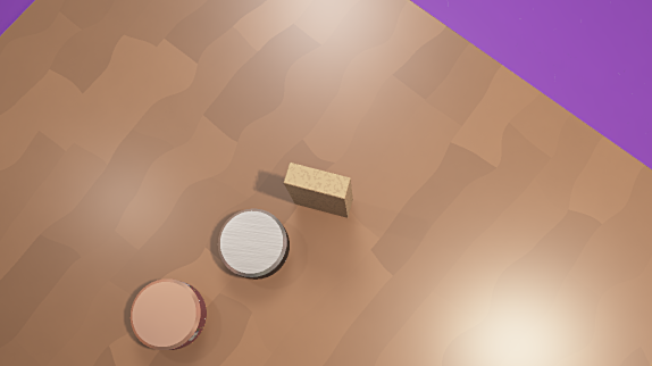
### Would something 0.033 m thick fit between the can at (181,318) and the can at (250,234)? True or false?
true

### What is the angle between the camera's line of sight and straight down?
16°

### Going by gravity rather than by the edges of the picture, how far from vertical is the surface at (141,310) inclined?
90°

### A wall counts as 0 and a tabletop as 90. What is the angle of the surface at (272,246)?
90°

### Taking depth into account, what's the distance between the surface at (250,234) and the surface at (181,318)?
0.129 m

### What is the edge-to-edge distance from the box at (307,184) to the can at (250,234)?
0.030 m

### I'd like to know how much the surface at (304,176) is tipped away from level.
0°

